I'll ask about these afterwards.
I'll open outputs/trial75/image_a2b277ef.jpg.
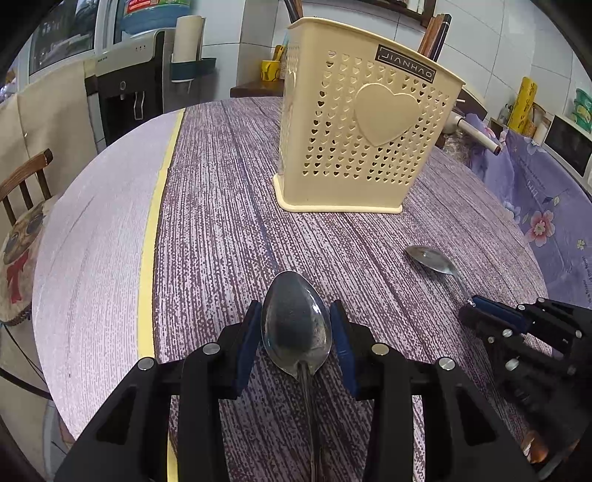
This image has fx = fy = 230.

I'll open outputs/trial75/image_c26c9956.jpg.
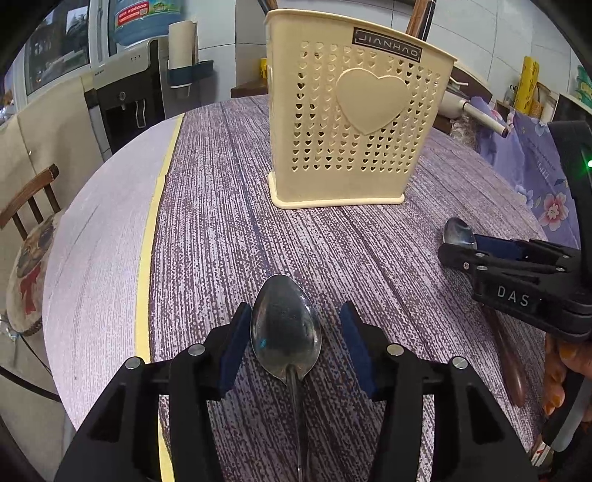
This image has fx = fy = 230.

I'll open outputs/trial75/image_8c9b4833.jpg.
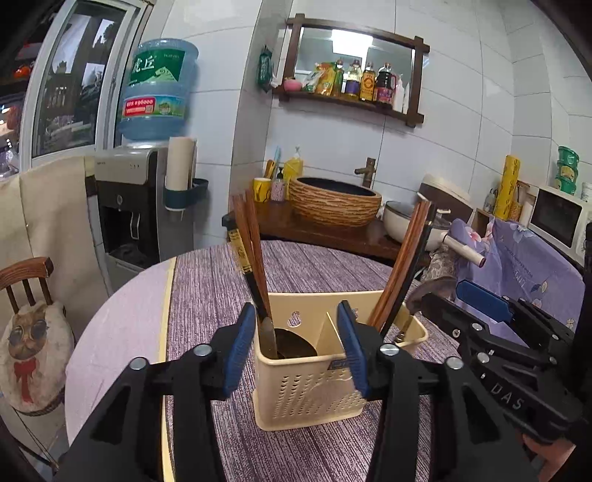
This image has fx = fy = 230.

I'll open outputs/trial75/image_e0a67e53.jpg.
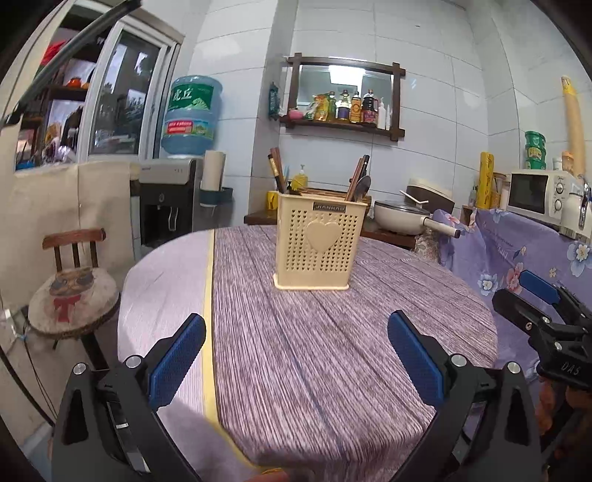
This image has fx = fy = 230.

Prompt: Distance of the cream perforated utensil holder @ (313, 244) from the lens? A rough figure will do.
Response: Around 14 inches.

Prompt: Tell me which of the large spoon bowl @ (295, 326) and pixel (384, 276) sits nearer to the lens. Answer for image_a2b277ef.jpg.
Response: The large spoon bowl @ (295, 326).

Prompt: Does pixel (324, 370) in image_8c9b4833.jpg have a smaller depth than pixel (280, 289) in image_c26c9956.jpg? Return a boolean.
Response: False

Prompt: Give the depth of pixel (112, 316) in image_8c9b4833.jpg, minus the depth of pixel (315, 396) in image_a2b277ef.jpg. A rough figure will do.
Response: 7 inches.

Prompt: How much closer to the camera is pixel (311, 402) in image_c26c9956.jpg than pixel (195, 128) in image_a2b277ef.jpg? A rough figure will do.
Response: 8 inches.

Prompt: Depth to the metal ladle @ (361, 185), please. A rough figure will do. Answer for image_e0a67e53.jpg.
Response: Around 16 inches.

